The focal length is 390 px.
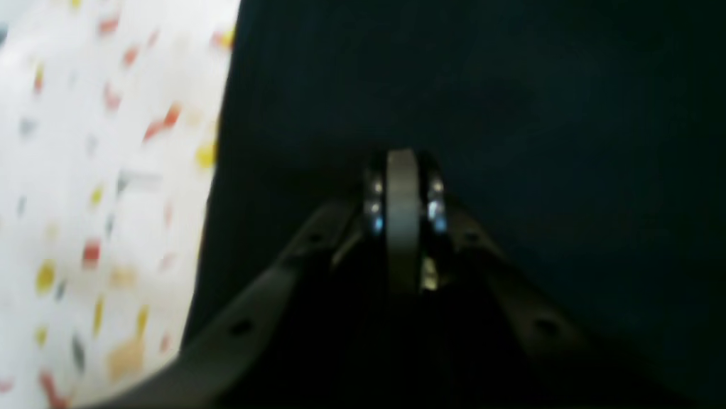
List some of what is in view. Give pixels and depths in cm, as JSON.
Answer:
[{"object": "table", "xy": [77, 154], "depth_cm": 18.3}]

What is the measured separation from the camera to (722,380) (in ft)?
0.29

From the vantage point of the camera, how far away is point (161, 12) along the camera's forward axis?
174mm

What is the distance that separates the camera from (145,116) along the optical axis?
17.1 centimetres

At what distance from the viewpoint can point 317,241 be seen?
87mm

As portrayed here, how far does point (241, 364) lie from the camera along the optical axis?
0.187 ft

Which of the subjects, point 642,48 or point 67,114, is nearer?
point 642,48

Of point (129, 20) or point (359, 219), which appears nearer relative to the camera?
point (359, 219)

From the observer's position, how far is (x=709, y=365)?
0.09 meters

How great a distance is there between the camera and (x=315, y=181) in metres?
0.14

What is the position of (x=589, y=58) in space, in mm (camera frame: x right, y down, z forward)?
(67, -43, 107)

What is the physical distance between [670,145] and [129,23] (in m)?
0.21

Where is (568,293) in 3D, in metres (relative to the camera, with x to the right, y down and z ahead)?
(0.058, 0.025, 0.103)

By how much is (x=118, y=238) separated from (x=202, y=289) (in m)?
0.05

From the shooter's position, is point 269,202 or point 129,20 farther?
point 129,20

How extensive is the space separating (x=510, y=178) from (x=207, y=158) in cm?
11.4

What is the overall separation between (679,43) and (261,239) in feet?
0.47

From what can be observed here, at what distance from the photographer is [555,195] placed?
0.352 ft
